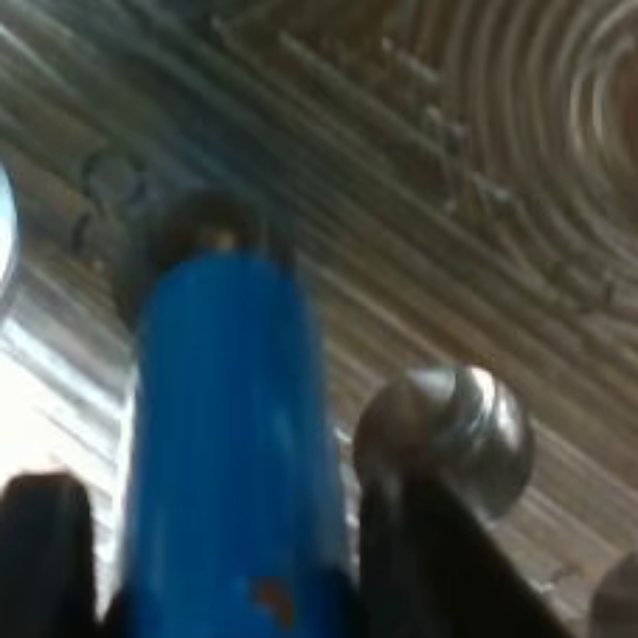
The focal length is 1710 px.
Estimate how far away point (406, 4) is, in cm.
17.1
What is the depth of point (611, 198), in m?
0.175
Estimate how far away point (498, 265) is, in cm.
17.6
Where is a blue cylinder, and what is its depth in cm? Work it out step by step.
Location: (234, 552)
Edge pixels: (125, 510), (341, 504)
Span in pixels = √((341 - 125)² + (510 - 504)²) = 216 px
Real span ≈ 1.5 cm
Distance = focal length · real span / span in pixels = 1710 · 1.5 / 216 = 11.9 cm
